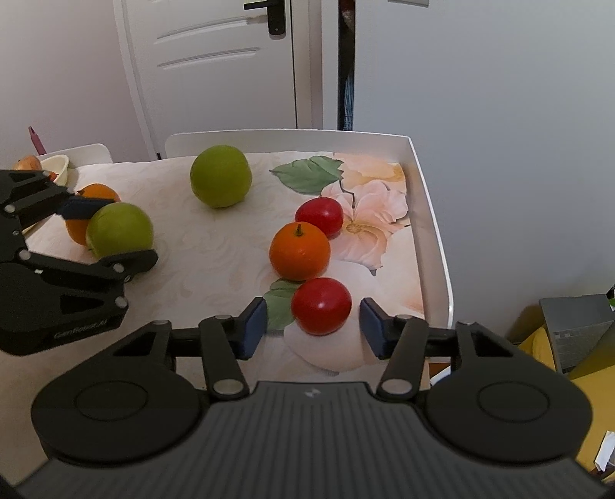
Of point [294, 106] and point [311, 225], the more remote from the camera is point [294, 106].
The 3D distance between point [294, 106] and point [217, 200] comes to 994 millimetres.
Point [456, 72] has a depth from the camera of 257 millimetres.
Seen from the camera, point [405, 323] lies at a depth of 96 millimetres.
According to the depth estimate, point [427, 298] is 162 millimetres from the camera.
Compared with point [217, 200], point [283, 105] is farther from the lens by 855 millimetres.
